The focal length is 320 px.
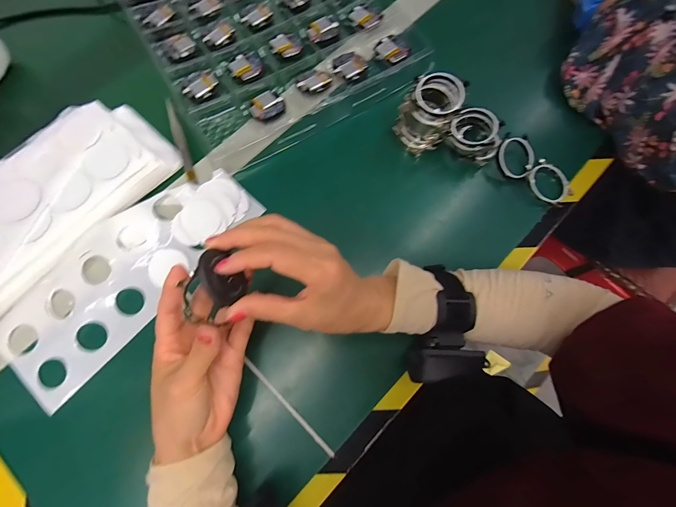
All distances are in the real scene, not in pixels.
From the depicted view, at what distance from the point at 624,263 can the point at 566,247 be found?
0.103m

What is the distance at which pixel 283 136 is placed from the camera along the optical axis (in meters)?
0.376

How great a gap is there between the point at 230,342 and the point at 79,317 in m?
0.175

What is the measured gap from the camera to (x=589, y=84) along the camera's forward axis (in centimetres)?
38.7

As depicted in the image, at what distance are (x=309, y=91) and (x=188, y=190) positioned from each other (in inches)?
7.25

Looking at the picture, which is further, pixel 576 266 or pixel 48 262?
pixel 576 266

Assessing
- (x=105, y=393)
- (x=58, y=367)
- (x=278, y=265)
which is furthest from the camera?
(x=105, y=393)

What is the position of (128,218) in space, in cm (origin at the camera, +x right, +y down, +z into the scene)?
(-22.1, -3.7, 34.2)

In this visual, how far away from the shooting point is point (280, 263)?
216 mm

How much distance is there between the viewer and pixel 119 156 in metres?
0.337

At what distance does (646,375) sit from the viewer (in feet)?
0.733

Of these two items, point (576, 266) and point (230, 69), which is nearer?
point (230, 69)

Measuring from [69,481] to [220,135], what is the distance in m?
0.382

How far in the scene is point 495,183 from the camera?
0.377 metres

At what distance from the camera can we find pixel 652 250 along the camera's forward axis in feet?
1.735

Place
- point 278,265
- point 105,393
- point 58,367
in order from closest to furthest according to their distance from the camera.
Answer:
point 278,265
point 58,367
point 105,393

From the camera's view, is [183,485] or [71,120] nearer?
[183,485]

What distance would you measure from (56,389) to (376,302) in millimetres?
317

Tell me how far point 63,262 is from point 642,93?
627 mm

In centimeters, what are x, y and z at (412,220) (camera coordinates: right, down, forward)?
(10.7, -4.8, 46.7)

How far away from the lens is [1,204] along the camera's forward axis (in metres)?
0.312

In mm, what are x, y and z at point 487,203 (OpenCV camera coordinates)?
(181, -61, 392)

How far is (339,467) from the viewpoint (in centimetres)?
29.4
